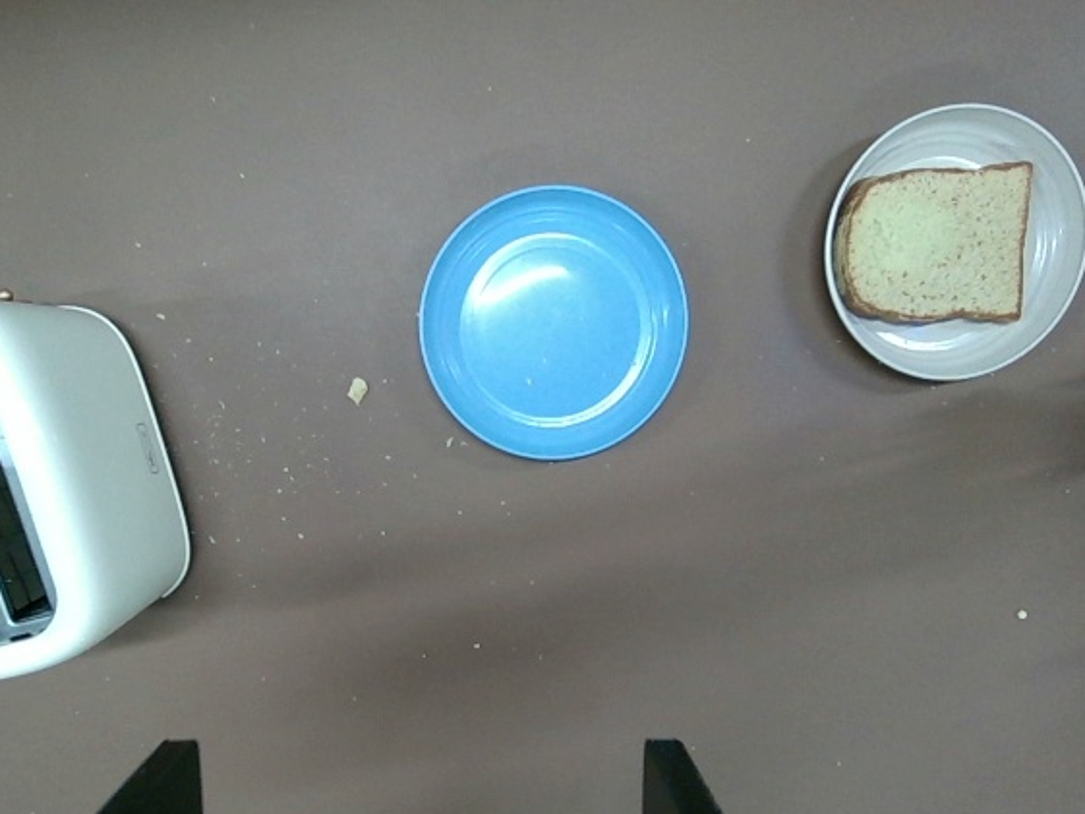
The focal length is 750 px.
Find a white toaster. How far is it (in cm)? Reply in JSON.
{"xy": [22, 401], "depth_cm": 41.7}
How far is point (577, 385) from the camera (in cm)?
57.3
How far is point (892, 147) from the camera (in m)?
0.551
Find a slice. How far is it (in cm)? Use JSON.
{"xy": [927, 236], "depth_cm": 54.9}
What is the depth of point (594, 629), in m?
0.610
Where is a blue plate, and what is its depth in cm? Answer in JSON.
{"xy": [554, 318], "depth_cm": 56.5}
